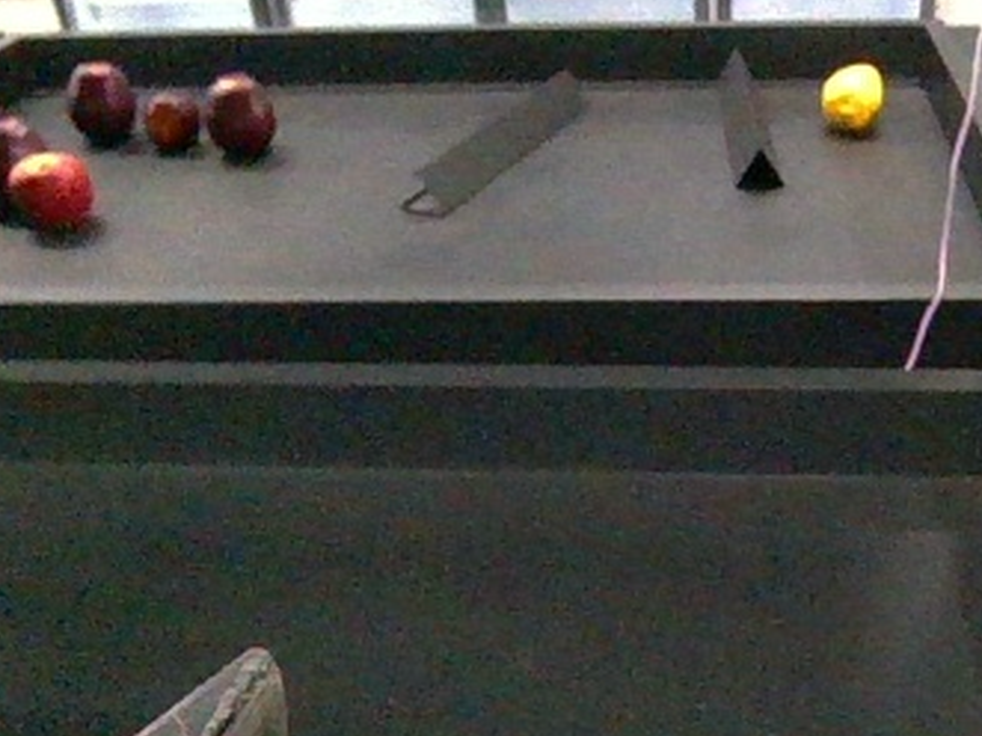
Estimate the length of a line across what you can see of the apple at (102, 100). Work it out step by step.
Real span ≈ 9.5 cm
Edges: (102, 63), (102, 146)
Apparent span = 146 − 63 = 83 px
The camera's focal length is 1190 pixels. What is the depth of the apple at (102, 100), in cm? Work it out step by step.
Distance = focal length × real span / apparent span = 1190 × 9.5 / 83 = 136.2 cm
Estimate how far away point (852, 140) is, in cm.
133.5
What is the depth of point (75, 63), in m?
1.54
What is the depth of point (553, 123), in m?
1.40
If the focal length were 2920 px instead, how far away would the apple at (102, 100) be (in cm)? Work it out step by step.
Distance = focal length × real span / apparent span = 2920 × 9.5 / 83 = 334.2 cm
